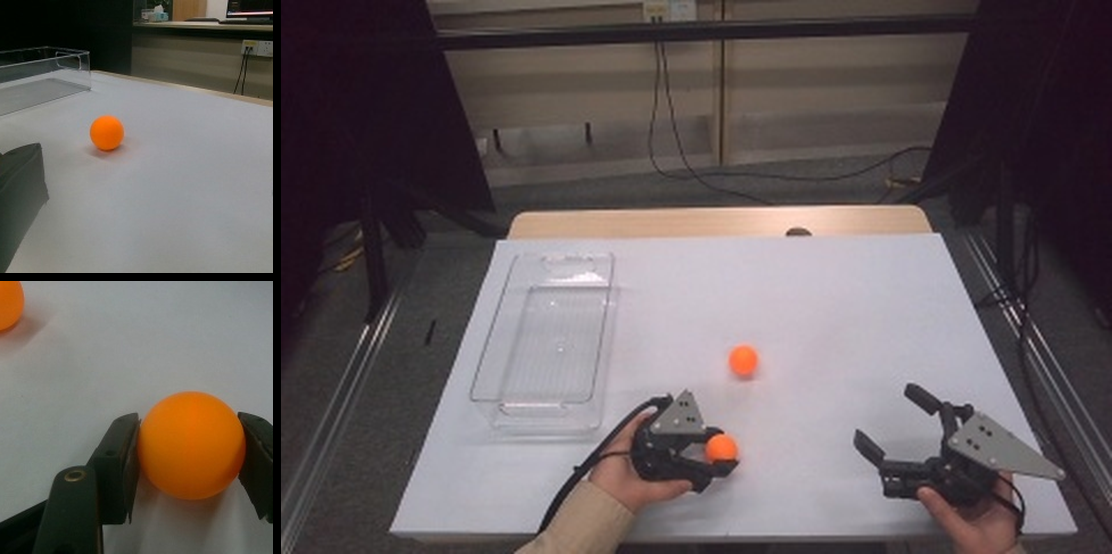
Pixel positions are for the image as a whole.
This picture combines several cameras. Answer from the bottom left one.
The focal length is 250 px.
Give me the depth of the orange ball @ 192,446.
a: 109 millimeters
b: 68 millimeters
b: 68 millimeters

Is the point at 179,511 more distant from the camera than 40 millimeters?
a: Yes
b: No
a: Yes

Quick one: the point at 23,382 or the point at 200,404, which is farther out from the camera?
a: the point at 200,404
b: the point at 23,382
b: the point at 23,382

